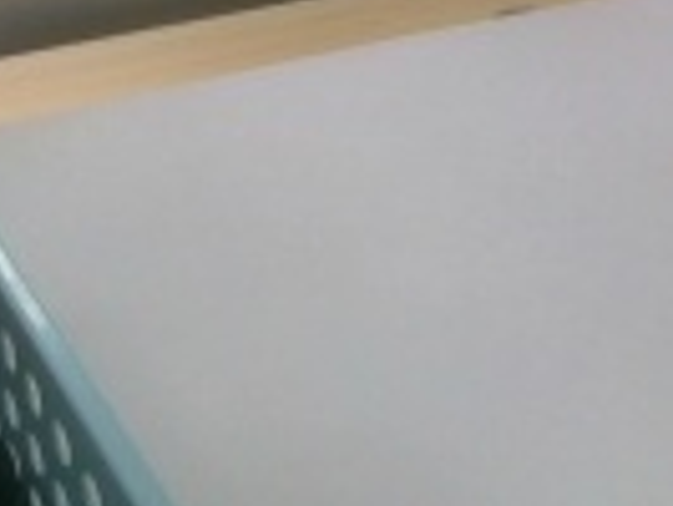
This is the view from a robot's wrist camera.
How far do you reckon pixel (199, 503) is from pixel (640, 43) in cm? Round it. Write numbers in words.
thirty-seven centimetres
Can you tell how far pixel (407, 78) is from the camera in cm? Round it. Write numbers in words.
fifty centimetres
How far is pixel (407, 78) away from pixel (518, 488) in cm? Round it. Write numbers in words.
twenty-four centimetres
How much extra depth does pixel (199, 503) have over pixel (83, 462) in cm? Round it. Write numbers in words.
nine centimetres
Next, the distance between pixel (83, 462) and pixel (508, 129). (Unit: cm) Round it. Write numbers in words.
thirty-one centimetres
